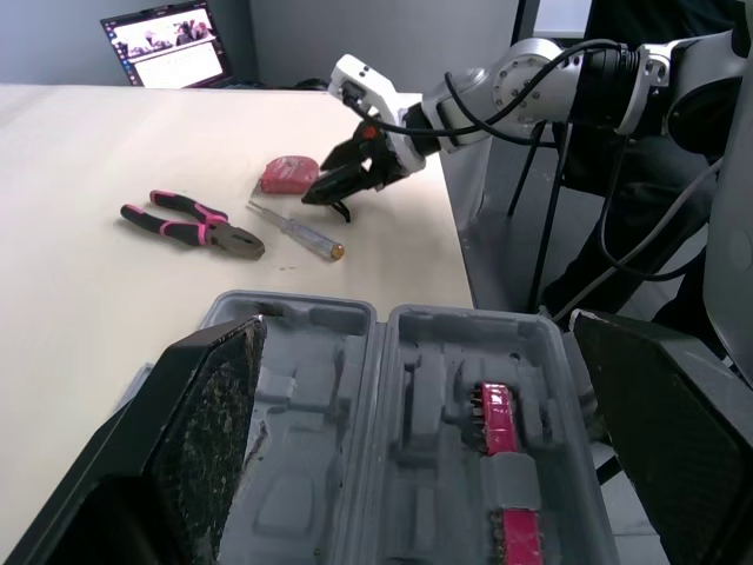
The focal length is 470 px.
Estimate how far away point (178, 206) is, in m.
0.442
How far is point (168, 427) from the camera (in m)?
0.060
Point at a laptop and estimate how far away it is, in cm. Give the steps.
Position in the image: (164, 45)
Edge pixels: (120, 61), (218, 38)
Span in the image = sqrt((218 - 120)^2 + (61 - 38)^2) = 101 px
Physical span: about 21.8 cm
Distance from the camera = focal length * physical span / span in the image = 470 * 21.8 / 101 = 101.4 cm
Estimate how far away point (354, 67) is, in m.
0.395
